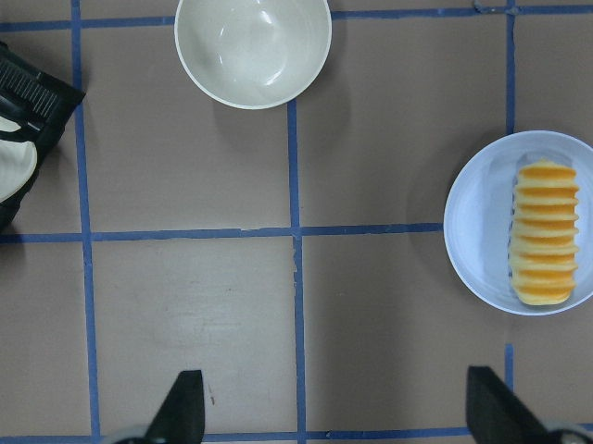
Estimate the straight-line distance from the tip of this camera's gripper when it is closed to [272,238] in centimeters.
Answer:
33.3

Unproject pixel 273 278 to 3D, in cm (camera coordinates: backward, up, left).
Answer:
(-49.0, -6.3, 2.9)

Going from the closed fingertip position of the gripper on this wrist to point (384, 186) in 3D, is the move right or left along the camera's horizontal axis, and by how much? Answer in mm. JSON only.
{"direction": "right", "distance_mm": 84}

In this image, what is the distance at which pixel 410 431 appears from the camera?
19.63 inches

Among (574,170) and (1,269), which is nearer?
(574,170)

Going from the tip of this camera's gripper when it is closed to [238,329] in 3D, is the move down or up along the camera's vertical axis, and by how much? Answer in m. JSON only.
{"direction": "down", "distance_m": 0.065}

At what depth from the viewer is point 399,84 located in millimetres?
478

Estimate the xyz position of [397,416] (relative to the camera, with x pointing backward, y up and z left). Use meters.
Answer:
(-0.498, -0.224, -0.114)

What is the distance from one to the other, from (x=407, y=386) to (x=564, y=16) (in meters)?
0.45

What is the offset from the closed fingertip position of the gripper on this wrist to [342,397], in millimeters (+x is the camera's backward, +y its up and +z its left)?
(-337, -144, -38)

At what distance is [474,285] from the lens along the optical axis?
1.541ft

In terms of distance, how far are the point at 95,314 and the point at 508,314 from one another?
18.61 inches

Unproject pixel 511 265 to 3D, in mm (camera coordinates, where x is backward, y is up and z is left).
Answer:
(-466, -46, -231)

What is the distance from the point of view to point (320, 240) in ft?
1.60

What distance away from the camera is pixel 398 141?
0.48 m

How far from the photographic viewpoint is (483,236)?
48.2 cm

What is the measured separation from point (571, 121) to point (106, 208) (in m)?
0.53

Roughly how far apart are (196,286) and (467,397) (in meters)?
0.39

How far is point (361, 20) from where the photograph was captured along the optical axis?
47.5 centimetres

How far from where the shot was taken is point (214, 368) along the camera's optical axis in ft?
1.63

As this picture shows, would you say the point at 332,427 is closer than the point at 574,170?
No

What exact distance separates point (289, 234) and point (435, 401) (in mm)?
257

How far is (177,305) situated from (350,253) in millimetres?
207

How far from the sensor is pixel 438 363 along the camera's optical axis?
1.622ft

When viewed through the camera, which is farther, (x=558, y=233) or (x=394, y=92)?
(x=394, y=92)
